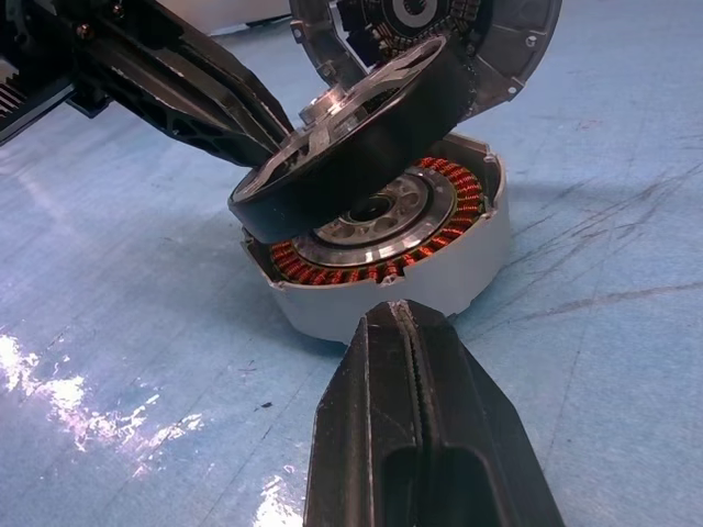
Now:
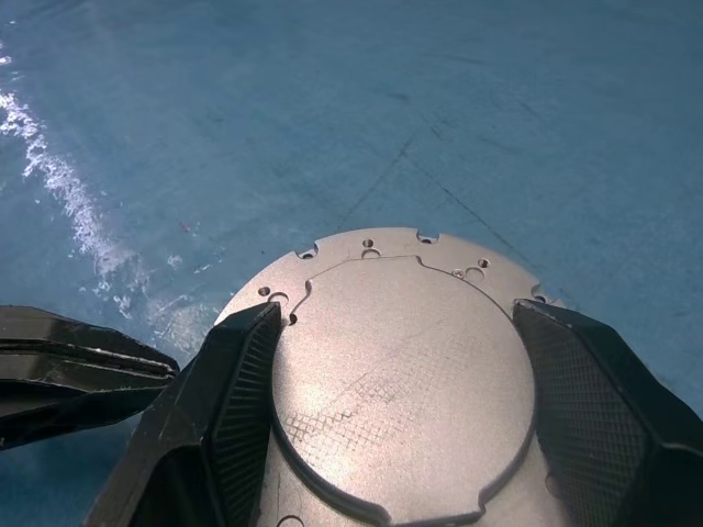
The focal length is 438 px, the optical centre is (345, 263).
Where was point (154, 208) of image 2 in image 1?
[142, 237]
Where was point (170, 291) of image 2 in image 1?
[171, 269]
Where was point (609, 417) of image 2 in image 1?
on the gripper
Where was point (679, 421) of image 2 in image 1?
on the gripper
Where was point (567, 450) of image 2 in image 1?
on the gripper
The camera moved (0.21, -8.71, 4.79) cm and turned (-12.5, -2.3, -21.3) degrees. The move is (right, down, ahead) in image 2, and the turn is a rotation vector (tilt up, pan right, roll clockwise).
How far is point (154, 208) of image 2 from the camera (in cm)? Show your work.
In image 1: (142, 237)
Lens distortion: small
With the camera's turn undone = (142, 237) rotated by (12.5, 2.3, 21.3) degrees = (194, 69)
Shift in y = 69 − 208 = -139 px
Pixels from centre = 69 − 263 = -194 px
Depth = (focal length × move down − pixels from centre × move ahead) / shift = (438 × (-8.71) − (-194) × 4.79) / (-139) = (-3814.98 − (-929.26)) / (-139) = -2885.72 / (-139) = 20.8 cm
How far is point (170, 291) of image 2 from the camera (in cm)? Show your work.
In image 1: (171, 269)
Lens distortion: small
With the camera's turn undone = (171, 269) rotated by (12.5, 2.3, 21.3) degrees = (212, 112)
Shift in y = 112 − 291 = -179 px
Pixels from centre = 112 − 263 = -151 px
Depth = (focal length × move down − pixels from centre × move ahead) / shift = (438 × (-8.71) − (-151) × 4.79) / (-179) = (-3814.98 − (-723.29)) / (-179) = -3091.69 / (-179) = 17.3 cm
